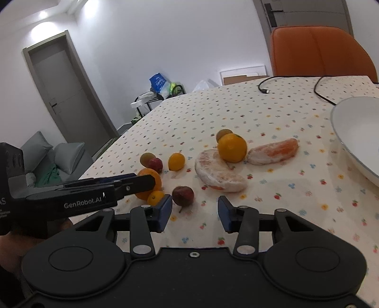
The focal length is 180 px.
the mid orange seen at (232,147) z distance from camera: 21.5 cm
point (341,214) camera range: 11.8 cm
depth gap point (71,99) vs point (305,150): 184.4 cm
distance between point (201,120) and point (292,117): 18.6 cm
dist point (341,214) to the dark red fruit seen at (182,195): 17.0 cm
the dark red fruit seen at (182,195) depth: 19.3 cm
